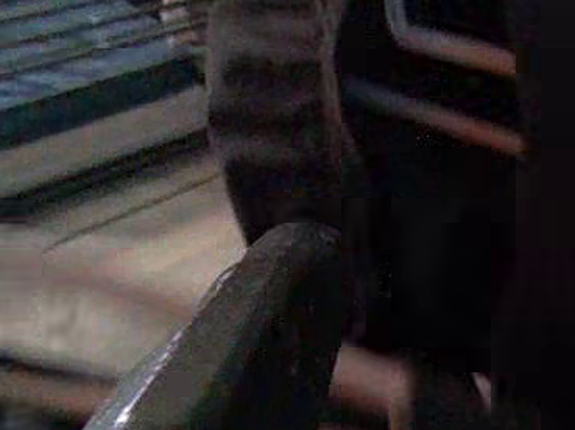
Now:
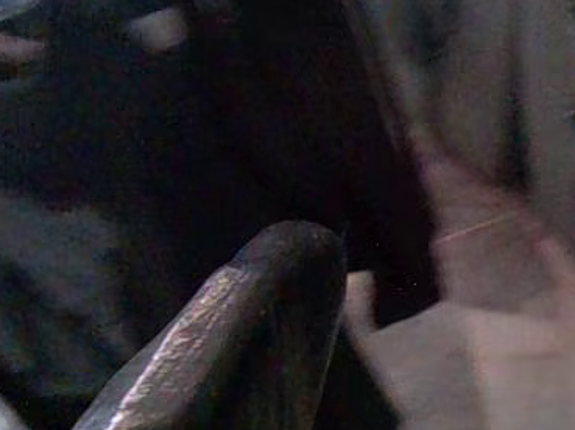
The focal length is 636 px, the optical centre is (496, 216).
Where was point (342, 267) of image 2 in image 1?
on the gripper
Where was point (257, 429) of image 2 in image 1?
on the gripper
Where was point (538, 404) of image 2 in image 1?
out of view
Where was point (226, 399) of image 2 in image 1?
on the gripper
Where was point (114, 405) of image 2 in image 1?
on the gripper
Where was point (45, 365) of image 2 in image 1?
out of view
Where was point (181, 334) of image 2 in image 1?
on the gripper
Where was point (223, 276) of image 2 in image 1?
on the gripper
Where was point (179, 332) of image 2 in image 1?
on the gripper
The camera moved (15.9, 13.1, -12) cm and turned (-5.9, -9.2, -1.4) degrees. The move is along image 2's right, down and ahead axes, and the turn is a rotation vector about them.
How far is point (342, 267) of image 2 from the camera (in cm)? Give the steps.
In image 1: it moves with the camera, so can't triangulate
Estimated depth: about 9.8 cm
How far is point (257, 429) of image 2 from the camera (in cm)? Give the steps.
In image 1: it moves with the camera, so can't triangulate
Estimated depth: about 6.8 cm
